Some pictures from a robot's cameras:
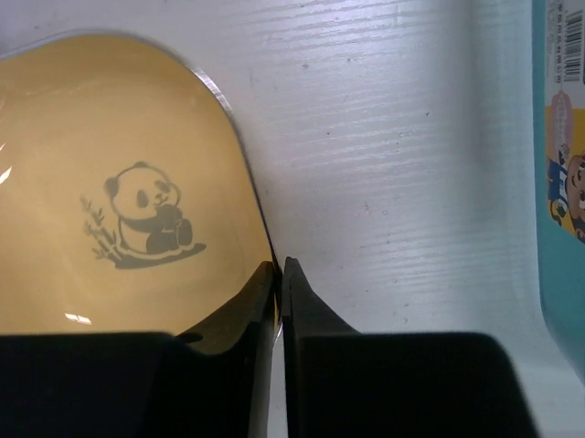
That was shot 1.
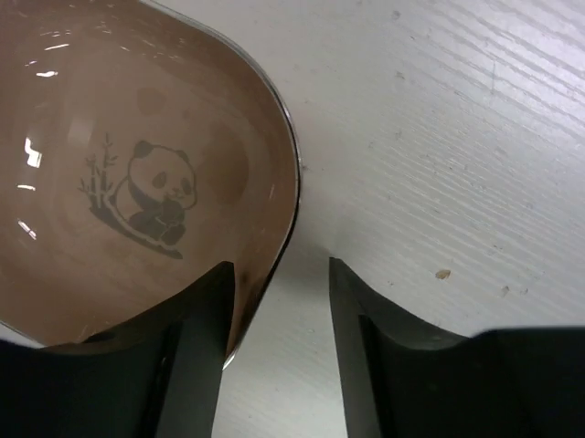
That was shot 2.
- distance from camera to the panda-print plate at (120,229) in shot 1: 164 millimetres
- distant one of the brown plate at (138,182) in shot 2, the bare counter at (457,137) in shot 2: the brown plate
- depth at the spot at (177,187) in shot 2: 156 millimetres
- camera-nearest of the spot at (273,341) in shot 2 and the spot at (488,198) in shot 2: the spot at (488,198) in shot 2
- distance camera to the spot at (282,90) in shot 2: 138 millimetres
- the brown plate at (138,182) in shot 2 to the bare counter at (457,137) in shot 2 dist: 132 millimetres
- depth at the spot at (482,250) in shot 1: 165 millimetres
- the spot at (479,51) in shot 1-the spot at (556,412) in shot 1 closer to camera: the spot at (479,51) in shot 1
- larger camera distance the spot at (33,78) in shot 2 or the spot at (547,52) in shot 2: the spot at (33,78) in shot 2
